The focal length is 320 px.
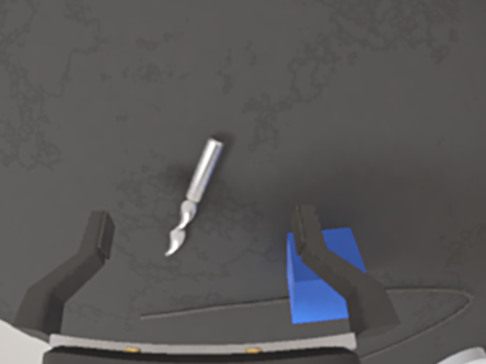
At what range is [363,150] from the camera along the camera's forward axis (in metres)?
0.155

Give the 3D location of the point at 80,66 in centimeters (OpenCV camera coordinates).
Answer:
(-7.6, -5.5, 13.3)

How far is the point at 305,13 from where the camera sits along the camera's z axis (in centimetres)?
12.2

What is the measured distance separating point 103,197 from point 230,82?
97 mm

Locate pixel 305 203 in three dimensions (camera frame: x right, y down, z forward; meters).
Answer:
(0.034, 0.011, 0.172)

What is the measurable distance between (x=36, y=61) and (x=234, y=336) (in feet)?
0.779

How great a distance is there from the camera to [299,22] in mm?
124

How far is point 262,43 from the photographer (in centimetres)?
12.9

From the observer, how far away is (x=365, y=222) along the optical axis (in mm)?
178

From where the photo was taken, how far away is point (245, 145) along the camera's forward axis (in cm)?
15.4

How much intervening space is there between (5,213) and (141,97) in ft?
0.452

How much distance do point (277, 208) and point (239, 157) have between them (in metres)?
0.037

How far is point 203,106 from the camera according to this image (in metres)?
0.144

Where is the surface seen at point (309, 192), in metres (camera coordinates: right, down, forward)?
(0.035, 0.006, 0.168)

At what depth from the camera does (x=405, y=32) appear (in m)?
0.123

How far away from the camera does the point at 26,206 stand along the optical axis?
0.581 feet
